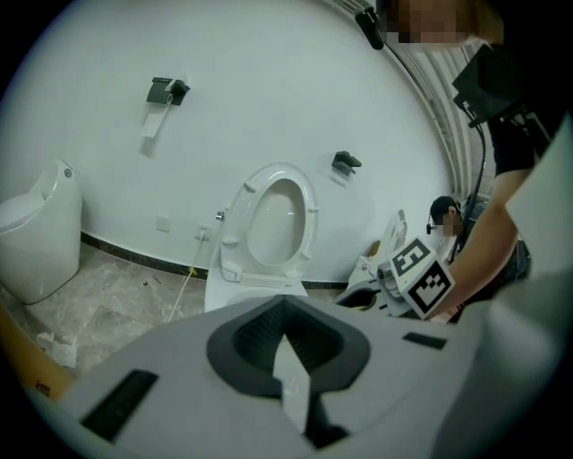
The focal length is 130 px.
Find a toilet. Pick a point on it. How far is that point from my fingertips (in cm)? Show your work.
Where the fingertips would meet: pixel (295, 291), depth ~ 11.0 cm
Toilet: pixel (255, 269), depth ~ 46.4 cm
Forward = object depth - fingertip depth = 46.4 - 11.0 = 35.4 cm
Right of the fingertips ~ -11.7 cm
Down from the fingertips ~ 8.9 cm
Straight-line distance = sqrt(forward**2 + right**2 + down**2) = sqrt(35.4**2 + (-11.7)**2 + 8.9**2) = 38.3 cm
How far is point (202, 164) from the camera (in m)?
0.604
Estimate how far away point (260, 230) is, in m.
0.503
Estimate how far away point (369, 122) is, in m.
0.794
